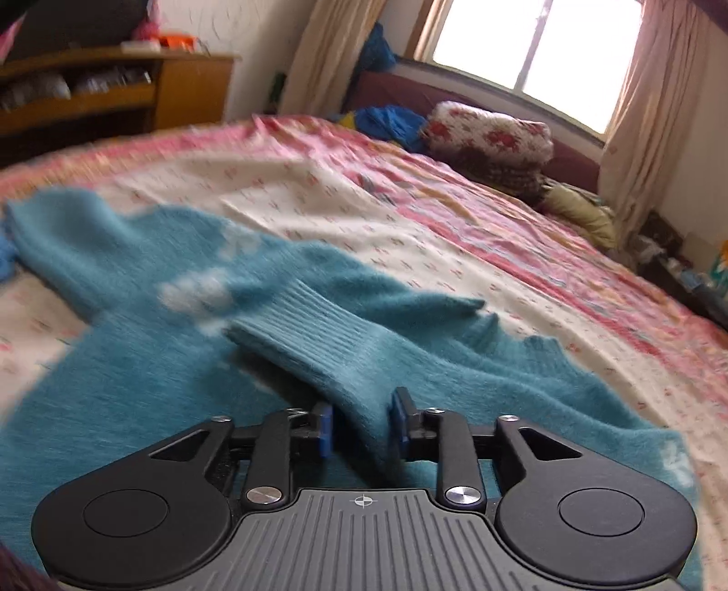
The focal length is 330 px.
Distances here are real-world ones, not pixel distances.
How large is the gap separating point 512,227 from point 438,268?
353mm

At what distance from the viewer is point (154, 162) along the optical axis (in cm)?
40.1

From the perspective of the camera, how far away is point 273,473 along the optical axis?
0.212 ft

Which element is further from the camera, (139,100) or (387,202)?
(139,100)

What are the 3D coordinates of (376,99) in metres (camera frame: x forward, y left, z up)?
(1.723, -0.072, 1.264)

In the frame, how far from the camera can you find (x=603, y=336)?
0.370 m

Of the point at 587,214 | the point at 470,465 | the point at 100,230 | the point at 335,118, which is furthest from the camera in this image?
the point at 335,118

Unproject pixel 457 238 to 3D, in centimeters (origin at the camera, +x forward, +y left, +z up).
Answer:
(45.9, -13.1, 10.6)

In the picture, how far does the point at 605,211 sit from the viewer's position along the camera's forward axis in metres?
1.184

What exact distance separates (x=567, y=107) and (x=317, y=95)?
1.557 metres

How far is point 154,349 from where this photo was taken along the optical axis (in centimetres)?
13.8

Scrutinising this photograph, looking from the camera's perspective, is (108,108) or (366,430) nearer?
(366,430)

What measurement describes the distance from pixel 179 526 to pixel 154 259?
21.2 centimetres

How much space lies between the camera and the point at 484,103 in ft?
5.472

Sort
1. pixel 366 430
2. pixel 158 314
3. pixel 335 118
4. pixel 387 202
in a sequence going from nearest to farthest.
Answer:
pixel 366 430, pixel 158 314, pixel 387 202, pixel 335 118

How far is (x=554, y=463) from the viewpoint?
0.200 ft

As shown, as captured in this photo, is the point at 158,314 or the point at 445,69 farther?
the point at 445,69

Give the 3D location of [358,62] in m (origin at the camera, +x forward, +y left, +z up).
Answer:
(1.690, 0.038, 1.555)

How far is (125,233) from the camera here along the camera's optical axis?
0.210 m

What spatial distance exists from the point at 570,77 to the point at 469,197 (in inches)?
71.03

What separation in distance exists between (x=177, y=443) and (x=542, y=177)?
65.76 inches

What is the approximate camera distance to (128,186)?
12.36 inches

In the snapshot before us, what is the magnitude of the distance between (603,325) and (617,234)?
1.534 meters
